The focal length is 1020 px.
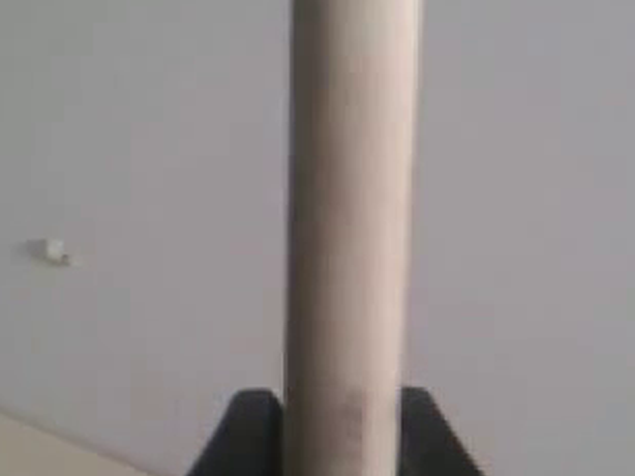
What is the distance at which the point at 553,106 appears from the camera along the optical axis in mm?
419

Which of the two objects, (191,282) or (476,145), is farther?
(191,282)

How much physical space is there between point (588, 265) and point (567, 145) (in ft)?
0.19

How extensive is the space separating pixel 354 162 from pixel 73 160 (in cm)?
44.0

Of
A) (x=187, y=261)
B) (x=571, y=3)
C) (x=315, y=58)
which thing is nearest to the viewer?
(x=315, y=58)

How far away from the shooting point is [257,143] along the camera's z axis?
46.9 centimetres

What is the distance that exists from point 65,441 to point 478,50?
0.34 metres

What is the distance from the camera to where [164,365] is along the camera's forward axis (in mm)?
555

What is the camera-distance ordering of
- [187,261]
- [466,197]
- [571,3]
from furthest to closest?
[187,261] → [466,197] → [571,3]

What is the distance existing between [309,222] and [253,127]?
1.259 feet

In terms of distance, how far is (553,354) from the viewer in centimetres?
47.8

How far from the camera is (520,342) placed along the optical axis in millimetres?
480

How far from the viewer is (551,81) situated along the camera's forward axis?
41.3 centimetres

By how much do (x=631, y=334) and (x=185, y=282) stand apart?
21.8cm

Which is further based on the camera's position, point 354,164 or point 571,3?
point 571,3

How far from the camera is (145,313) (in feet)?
1.77

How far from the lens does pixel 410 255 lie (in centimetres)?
47.4

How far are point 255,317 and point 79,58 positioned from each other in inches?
6.08

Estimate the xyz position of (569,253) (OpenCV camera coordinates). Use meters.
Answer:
(0.111, 0.007, 0.449)

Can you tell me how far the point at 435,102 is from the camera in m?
0.43

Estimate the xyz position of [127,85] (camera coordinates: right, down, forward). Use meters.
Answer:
(-0.089, -0.071, 0.473)

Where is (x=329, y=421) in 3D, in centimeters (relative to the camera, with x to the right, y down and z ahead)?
(0.1, 1.6, 8.9)

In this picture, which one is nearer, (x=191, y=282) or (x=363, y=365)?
(x=363, y=365)
